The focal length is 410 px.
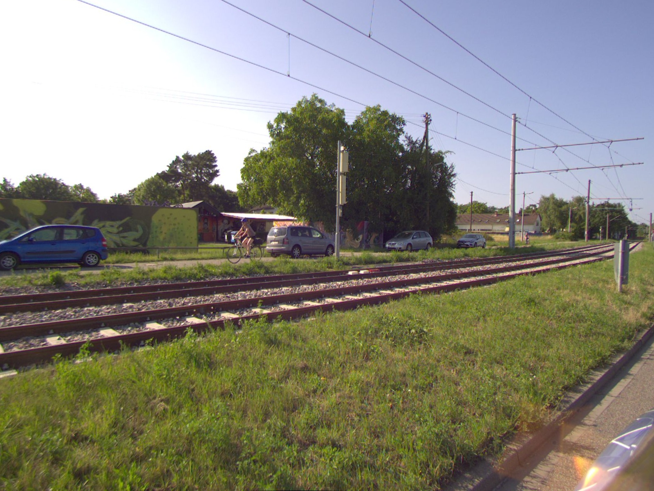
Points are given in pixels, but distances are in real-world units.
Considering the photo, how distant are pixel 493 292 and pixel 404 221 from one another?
2777cm

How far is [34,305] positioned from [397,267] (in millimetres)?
12729

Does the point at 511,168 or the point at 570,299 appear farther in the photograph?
the point at 511,168

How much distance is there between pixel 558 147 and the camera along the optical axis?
2998 centimetres

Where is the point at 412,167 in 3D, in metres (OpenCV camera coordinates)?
(7.47, -6.60, 36.46)

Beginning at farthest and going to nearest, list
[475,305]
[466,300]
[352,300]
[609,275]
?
[609,275] > [352,300] > [466,300] > [475,305]

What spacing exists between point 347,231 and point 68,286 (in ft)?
95.7

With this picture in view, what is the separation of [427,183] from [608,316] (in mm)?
30455

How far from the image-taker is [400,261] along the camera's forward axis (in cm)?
1879

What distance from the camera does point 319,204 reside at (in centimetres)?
3409

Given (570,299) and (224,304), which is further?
(570,299)

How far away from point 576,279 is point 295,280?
7.34 meters

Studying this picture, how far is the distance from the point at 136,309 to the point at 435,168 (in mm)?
35202

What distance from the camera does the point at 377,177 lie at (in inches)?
1320

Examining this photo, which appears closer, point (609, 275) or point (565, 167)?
point (609, 275)

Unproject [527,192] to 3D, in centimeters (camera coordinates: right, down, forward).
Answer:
(3134, -809, 6618)

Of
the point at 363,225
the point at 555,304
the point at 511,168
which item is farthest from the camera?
the point at 363,225

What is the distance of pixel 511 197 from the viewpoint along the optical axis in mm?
31703

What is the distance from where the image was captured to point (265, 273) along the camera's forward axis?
41.5ft

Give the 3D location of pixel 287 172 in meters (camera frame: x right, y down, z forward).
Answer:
(-3.22, -5.75, 32.92)

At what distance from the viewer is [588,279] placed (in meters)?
9.90

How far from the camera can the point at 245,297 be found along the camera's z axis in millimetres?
8273

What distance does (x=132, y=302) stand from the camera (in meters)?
7.54
